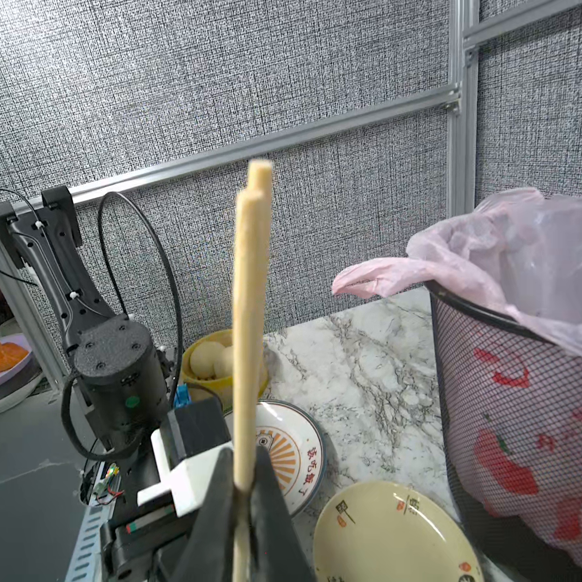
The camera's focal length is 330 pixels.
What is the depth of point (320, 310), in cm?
85.4
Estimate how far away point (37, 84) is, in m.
0.61
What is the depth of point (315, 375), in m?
0.62
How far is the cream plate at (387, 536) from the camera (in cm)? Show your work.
Real size ≈ 14.7 cm
Edge pixels: (315, 531), (461, 531)
Apparent size = 461 − 315 = 146 px
Distance = focal length × real size ÷ apparent size = 330 × 14.7 ÷ 146 = 33.2 cm
